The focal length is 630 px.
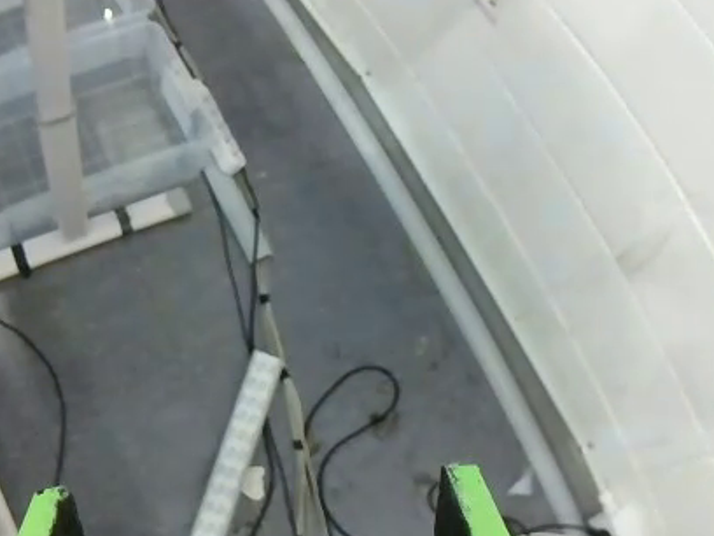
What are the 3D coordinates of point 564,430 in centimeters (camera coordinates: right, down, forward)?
(45.3, 33.8, 129.8)

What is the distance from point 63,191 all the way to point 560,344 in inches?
39.18

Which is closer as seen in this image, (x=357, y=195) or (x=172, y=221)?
(x=172, y=221)

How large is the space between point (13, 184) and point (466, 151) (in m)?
0.967

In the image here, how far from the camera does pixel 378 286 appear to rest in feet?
4.579

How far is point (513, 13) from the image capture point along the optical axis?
3.477 ft

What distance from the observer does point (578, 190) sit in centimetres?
109.2

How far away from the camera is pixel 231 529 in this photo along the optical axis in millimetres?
1098

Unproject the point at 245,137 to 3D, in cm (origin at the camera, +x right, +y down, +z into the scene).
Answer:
(-25.4, -30.7, 145.4)

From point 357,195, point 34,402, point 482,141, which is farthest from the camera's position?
point 357,195

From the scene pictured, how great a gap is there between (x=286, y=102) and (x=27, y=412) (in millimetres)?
933

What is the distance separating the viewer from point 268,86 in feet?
5.036

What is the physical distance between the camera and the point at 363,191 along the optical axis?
1487mm

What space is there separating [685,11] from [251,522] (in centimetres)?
112.9

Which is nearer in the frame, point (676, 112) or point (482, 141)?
point (676, 112)

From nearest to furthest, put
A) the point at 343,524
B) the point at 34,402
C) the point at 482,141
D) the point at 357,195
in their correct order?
the point at 34,402 → the point at 343,524 → the point at 482,141 → the point at 357,195

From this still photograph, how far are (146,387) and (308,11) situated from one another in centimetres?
105.3

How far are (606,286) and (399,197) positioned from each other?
561 mm

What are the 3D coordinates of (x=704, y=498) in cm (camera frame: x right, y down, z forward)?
(65.8, 40.4, 101.0)

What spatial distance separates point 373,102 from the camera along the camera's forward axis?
152.2cm

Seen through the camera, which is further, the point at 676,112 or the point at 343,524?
the point at 343,524

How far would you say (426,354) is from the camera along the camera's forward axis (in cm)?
136.2

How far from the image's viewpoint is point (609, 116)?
97.4 cm
